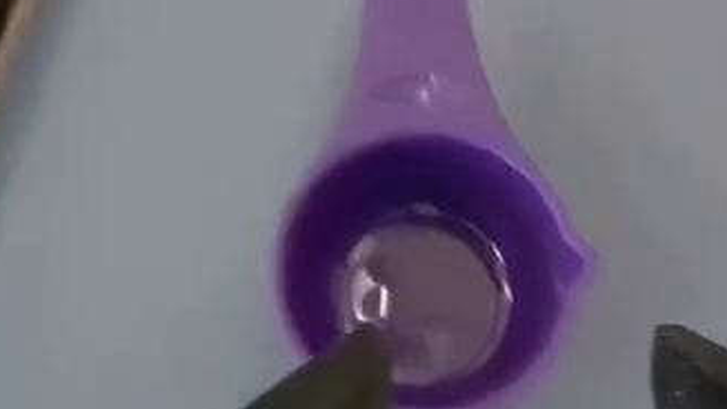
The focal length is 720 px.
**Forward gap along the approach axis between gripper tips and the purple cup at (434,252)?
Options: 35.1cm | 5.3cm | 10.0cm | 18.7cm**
10.0cm

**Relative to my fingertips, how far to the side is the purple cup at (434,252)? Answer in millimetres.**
Left: 17mm.

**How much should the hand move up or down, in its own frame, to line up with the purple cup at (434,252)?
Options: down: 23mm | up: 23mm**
down: 23mm

